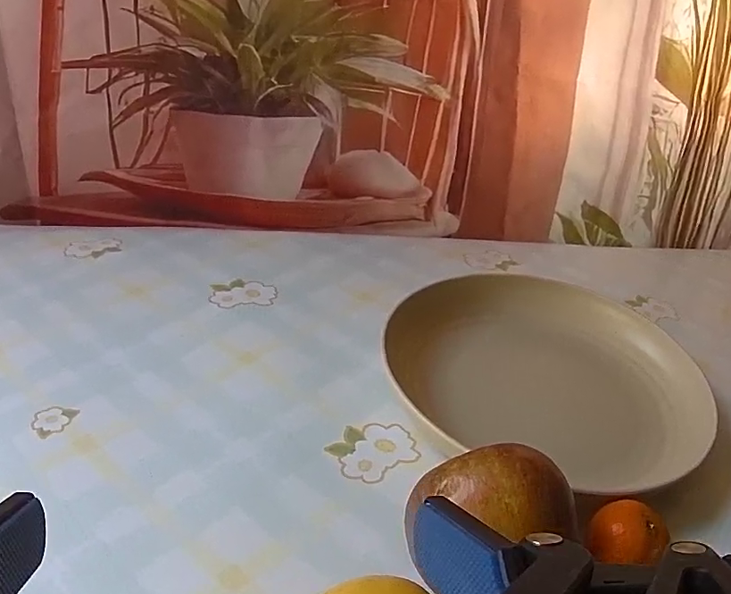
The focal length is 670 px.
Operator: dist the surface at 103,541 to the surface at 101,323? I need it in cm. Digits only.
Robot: 17.5
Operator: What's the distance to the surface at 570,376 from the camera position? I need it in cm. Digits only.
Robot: 39.1
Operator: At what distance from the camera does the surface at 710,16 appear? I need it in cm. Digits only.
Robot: 59.9
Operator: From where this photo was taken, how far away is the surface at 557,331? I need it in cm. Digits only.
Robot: 43.0
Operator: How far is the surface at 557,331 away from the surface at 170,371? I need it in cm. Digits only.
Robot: 24.6
